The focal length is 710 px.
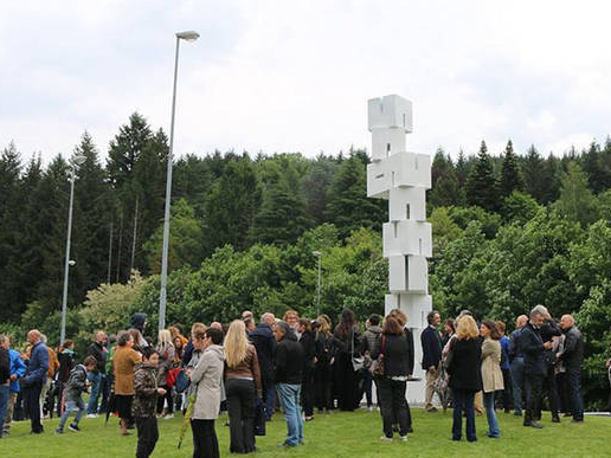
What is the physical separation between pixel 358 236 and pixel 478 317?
21805 mm

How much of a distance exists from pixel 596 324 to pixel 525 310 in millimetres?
5005

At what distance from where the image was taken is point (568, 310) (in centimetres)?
3487

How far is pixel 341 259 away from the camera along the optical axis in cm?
5356

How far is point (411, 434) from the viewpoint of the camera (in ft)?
36.9

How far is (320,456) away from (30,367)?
6.09 m

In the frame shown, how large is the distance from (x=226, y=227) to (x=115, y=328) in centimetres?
2042

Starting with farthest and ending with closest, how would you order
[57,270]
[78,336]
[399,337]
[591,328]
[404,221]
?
[57,270] > [78,336] > [591,328] > [404,221] > [399,337]

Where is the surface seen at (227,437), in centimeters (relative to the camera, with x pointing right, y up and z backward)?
(-125, -335, -1131)

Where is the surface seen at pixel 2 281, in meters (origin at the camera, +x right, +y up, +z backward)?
(-31.01, -5.34, -71.56)

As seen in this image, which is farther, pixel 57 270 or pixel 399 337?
pixel 57 270

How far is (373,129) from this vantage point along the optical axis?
61.8 feet

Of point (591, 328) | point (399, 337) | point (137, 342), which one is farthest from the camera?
point (591, 328)

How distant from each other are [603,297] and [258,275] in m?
26.9

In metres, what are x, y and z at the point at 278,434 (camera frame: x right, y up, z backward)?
(-0.43, -3.33, -11.41)

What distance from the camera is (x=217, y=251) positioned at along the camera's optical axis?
61.9 m

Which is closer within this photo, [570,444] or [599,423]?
[570,444]

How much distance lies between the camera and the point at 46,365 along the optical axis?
12725 millimetres

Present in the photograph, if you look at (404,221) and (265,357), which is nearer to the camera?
(265,357)

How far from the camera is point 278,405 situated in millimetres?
14278

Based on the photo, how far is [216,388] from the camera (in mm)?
8588

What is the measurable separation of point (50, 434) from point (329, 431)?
199 inches

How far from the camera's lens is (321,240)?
59711 mm
